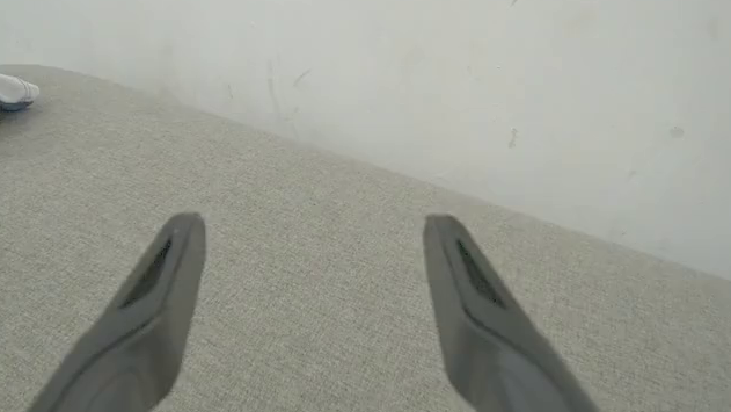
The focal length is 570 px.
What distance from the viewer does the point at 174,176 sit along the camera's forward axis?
1.279 ft

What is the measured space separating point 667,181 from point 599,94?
9.7 cm

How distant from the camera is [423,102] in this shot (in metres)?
0.56

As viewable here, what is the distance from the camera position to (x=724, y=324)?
35.8 centimetres

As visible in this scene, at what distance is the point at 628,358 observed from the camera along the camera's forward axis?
312mm

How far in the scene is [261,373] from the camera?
0.870 feet

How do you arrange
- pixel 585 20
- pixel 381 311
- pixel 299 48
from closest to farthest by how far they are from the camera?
pixel 381 311
pixel 585 20
pixel 299 48

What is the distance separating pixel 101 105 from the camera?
0.48 m

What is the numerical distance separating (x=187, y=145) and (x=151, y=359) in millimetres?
377

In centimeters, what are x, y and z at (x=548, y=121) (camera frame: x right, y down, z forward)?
(16.2, -7.6, 52.1)

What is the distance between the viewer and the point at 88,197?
0.35 meters

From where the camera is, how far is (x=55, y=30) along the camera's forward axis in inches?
27.84

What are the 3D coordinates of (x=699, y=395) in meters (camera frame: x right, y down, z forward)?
(0.162, 0.092, 0.299)

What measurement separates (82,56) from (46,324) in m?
0.56

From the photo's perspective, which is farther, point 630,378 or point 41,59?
point 41,59

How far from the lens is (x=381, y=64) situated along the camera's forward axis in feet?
1.82

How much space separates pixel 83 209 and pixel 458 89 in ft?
1.13

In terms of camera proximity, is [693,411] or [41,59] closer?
[693,411]

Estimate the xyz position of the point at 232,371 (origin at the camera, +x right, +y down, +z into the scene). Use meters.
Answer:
(-0.061, 0.075, 0.263)

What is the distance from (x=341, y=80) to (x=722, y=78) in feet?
1.08

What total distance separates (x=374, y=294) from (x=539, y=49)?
286mm

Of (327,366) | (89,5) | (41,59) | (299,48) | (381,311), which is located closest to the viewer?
(327,366)

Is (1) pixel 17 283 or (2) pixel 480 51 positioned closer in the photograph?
(1) pixel 17 283
